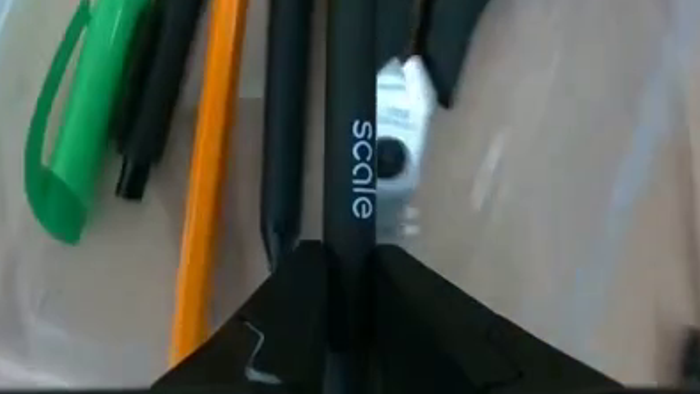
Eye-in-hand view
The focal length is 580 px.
(1) How far does the hand need to go straight ahead to be even with the orange pencil at x=213, y=93?
Solution: 0.028 m
(2) Tell me the gap between the fingertips and the black pen at x=346, y=222.
[a] 0.022 m
[b] 0.042 m
[c] 0.012 m
Solution: [c]
(3) How far is the green pen at x=107, y=39 from where the picture was taken?
[a] 0.206 m
[b] 0.129 m
Solution: [b]
